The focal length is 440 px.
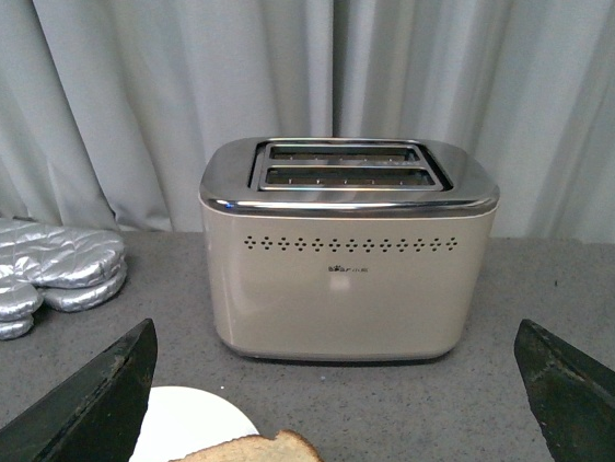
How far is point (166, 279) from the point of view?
54.4 centimetres

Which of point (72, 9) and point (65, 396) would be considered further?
point (72, 9)

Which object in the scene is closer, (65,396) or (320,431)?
(65,396)

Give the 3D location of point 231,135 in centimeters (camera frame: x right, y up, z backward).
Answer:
(-9.7, 12.2, -55.4)

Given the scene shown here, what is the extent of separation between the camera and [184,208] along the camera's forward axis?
0.638 m

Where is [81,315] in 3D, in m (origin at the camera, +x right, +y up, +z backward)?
(-0.259, -0.097, -0.487)

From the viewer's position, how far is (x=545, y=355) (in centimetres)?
9.0

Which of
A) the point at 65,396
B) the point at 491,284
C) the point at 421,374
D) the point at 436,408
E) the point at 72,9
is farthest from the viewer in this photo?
the point at 491,284

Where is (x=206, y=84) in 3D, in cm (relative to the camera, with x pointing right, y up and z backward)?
(-12.1, 17.5, -51.7)

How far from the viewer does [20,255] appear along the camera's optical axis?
513 millimetres

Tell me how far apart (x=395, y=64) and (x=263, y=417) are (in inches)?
17.41

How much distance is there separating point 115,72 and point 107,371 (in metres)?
0.527

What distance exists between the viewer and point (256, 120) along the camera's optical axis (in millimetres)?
546

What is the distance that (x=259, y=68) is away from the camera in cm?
51.0

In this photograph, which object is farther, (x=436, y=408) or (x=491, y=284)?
(x=491, y=284)

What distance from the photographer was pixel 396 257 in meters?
0.356

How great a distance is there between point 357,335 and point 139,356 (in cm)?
33.1

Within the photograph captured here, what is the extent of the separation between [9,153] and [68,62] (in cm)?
17.4

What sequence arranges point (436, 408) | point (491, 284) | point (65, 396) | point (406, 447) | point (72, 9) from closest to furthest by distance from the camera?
point (65, 396) < point (406, 447) < point (436, 408) < point (72, 9) < point (491, 284)

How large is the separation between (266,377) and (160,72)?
15.24 inches

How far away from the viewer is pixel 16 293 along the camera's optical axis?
46.2cm

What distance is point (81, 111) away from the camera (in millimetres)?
528

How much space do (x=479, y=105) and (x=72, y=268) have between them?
0.555m
